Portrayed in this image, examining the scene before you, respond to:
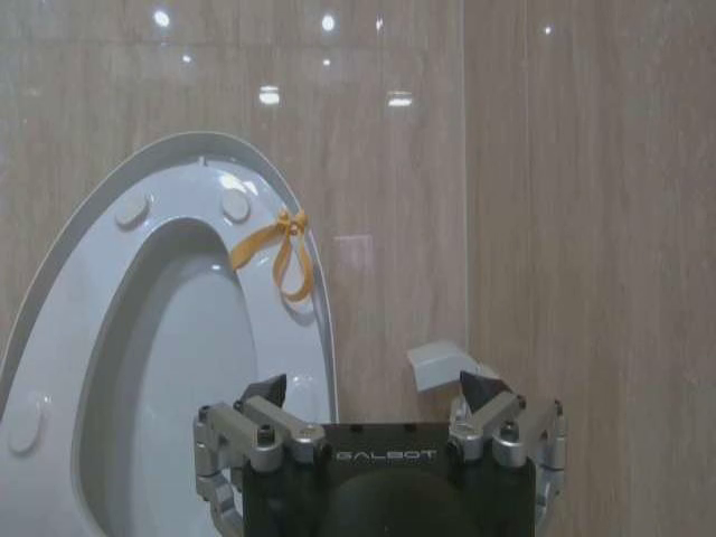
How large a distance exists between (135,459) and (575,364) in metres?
0.545

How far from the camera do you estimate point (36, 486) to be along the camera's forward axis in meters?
0.376

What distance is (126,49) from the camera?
727 millimetres

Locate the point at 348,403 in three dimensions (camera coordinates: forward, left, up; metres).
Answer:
(0.741, 0.027, -0.201)

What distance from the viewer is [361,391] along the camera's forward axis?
0.741 metres

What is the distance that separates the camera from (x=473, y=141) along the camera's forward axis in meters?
0.728

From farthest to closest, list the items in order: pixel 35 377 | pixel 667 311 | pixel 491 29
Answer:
pixel 491 29 > pixel 35 377 > pixel 667 311

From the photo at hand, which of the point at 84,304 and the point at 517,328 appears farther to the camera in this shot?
the point at 517,328

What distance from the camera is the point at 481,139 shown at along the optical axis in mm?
692

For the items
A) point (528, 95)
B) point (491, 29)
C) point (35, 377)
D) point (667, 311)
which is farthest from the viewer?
point (491, 29)

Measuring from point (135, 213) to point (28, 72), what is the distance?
1.708 ft

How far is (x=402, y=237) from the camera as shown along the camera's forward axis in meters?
0.755

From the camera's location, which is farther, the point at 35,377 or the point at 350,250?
the point at 350,250

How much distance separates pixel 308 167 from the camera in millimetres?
757

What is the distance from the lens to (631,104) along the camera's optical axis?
13.43 inches

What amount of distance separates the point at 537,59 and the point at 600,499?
16.63 inches

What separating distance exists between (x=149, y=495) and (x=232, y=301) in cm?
20.5

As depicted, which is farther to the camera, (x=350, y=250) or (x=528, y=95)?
(x=350, y=250)

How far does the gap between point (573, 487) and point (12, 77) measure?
109.6 centimetres

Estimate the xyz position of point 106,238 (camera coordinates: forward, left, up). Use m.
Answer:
(0.450, 0.320, 0.032)

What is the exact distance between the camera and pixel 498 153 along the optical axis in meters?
0.623

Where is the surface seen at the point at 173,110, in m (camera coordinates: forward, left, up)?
(0.738, 0.386, 0.250)

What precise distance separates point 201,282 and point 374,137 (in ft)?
1.400
